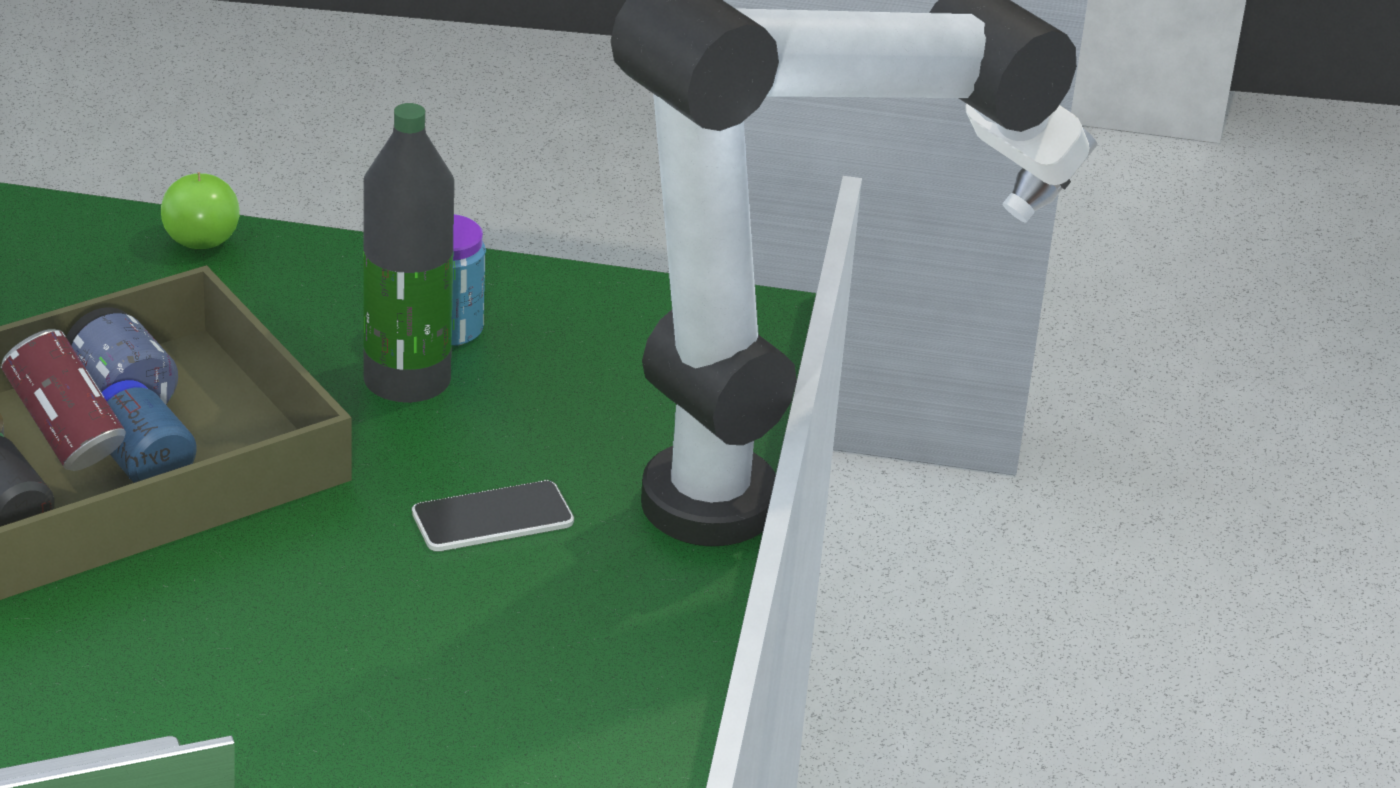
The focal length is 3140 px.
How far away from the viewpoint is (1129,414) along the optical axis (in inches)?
181.23

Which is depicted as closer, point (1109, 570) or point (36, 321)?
point (36, 321)

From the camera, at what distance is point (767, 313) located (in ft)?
10.84

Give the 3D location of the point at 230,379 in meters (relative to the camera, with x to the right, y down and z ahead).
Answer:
(-0.470, -0.015, 3.143)

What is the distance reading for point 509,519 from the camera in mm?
2978

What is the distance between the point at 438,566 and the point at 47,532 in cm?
35.9

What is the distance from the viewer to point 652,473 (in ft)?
9.86

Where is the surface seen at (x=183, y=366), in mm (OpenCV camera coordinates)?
(-520, -28, 3156)

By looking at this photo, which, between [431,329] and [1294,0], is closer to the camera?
[431,329]

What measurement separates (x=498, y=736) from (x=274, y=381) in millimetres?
532

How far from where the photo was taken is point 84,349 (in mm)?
3055

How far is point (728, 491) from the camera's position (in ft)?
9.75

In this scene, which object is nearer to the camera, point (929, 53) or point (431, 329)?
point (929, 53)

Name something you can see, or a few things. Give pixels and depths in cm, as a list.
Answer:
- phone (492, 515): 298.1 cm

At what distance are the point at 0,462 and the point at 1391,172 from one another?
296.0 centimetres

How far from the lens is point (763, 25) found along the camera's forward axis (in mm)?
2692

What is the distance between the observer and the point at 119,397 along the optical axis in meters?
2.99

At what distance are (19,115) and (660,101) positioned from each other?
2629 mm
